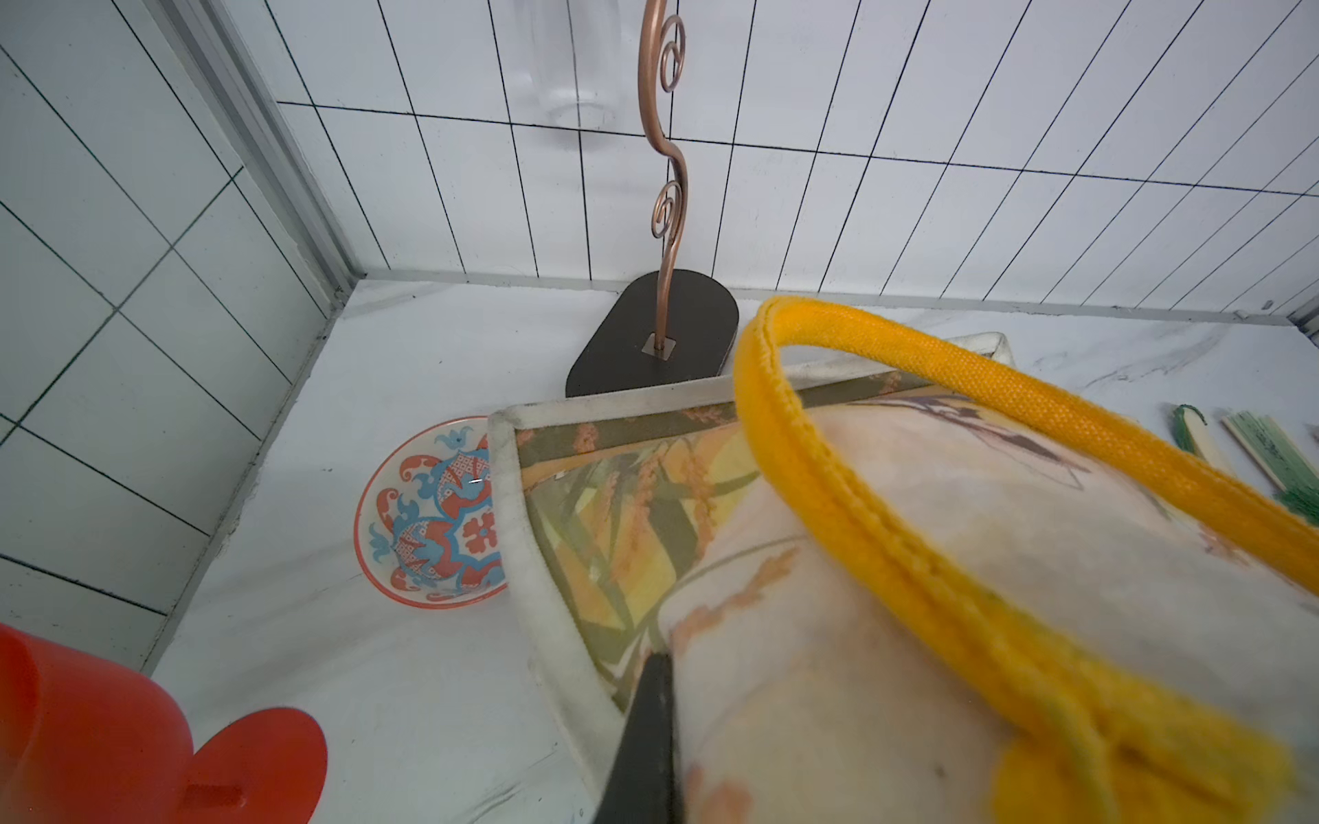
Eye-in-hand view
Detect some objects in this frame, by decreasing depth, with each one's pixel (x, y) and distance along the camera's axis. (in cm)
1. copper metal stand: [670, 325]; 43.1 cm
2. patterned plate: [426, 535]; 30.1 cm

